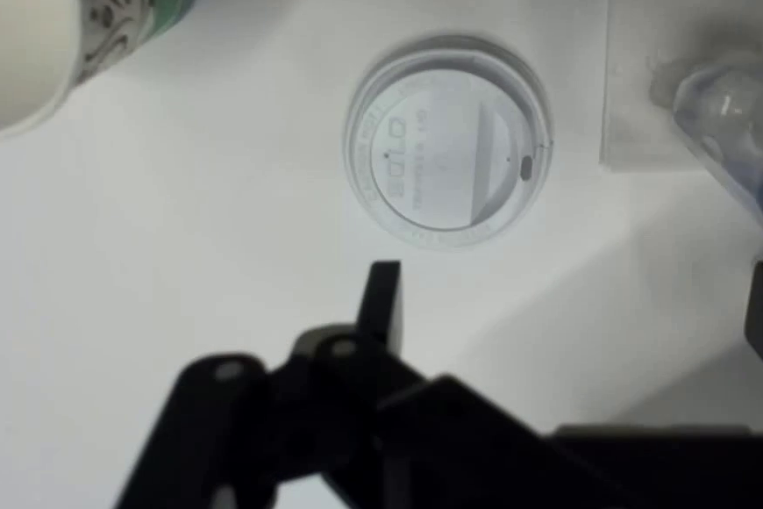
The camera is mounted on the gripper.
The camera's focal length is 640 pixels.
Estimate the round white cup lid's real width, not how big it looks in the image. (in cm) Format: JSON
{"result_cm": 8.9}
